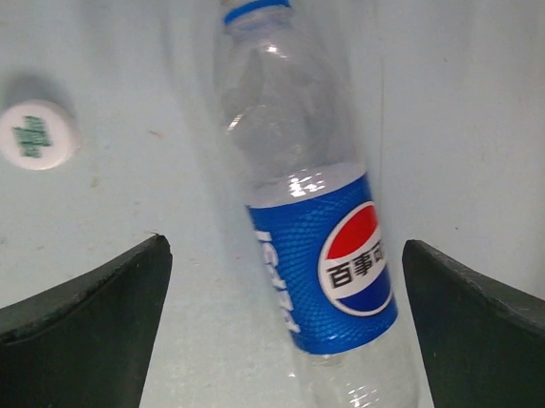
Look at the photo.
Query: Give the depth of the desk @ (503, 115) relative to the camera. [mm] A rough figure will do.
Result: 238
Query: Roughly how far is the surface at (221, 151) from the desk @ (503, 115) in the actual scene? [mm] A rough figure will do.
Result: 168
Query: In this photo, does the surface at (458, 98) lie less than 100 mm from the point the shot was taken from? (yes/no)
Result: no
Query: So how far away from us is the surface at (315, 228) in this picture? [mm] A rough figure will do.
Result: 174
